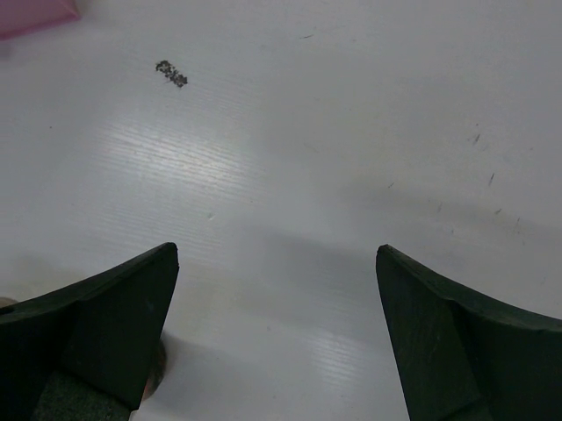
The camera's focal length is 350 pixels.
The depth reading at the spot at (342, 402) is three hundred three millimetres.
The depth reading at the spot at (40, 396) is seventy millimetres.
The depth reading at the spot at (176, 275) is one hundred forty-nine millimetres.
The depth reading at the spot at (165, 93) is two hundred eighty-four millimetres.
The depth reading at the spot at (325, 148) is two hundred eighty-nine millimetres.
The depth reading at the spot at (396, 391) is three hundred three millimetres.
